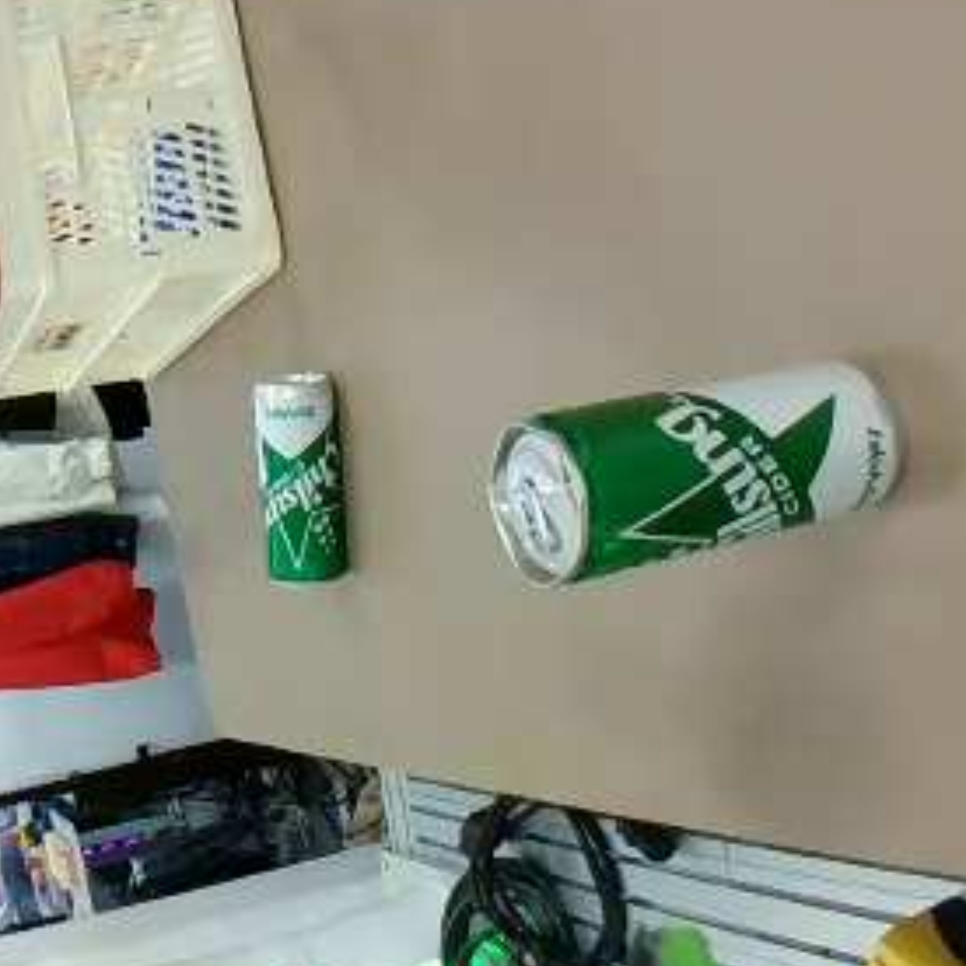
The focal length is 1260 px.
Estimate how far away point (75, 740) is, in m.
2.84
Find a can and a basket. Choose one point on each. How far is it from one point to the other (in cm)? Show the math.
Can: at (656, 477), depth ≈ 35.1 cm
Basket: at (89, 148), depth ≈ 79.9 cm
Gap across the image ≈ 36.6 cm
Depth gap = 79.9 - 35.1 = 44.8 cm
Distance = sqrt(gap across the image^2 + depth gap^2) = sqrt(36.6^2 + 44.8^2) = 57.8 cm
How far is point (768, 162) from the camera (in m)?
0.42
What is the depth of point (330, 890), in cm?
220.8
